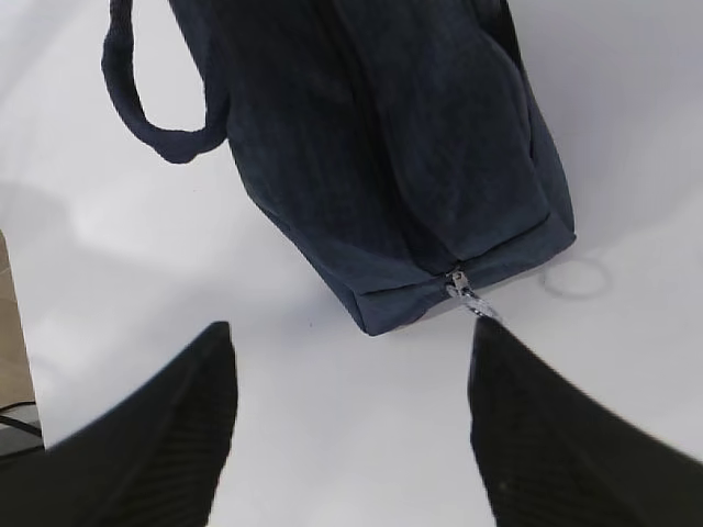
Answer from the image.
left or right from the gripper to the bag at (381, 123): right
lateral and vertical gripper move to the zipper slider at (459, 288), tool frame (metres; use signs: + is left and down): [-0.055, 0.053]
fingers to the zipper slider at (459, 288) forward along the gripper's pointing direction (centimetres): 12.5
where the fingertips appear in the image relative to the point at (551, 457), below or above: above
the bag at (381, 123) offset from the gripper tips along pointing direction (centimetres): 7.9
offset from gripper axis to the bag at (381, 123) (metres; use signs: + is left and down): [-0.012, -0.036]
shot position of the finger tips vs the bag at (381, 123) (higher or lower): lower
